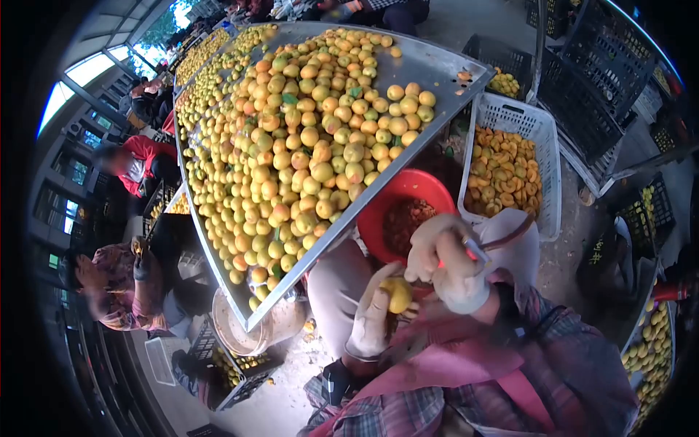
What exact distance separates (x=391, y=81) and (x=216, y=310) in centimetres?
107.0

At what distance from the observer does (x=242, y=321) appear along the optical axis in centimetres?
48.1

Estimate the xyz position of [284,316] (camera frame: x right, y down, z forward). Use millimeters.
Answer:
(-313, 361, 749)

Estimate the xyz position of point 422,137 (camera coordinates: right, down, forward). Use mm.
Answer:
(129, -194, 488)

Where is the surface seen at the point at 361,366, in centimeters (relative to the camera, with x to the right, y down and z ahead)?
(-0.9, 22.2, 28.9)

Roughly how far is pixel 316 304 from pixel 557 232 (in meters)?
0.703

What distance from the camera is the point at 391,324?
0.325 meters

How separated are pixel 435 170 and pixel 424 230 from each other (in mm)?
716

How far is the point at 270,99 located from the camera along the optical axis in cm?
51.2

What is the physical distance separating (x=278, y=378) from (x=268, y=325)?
20.24 inches

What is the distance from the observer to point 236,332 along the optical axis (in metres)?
0.720

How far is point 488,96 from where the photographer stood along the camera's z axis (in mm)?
667

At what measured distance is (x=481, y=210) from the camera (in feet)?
2.313

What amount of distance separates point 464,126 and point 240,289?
43.36 inches

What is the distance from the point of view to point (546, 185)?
2.002ft

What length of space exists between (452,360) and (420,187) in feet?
1.949

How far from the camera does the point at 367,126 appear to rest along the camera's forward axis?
0.550 meters

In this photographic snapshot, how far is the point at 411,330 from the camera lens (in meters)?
0.377
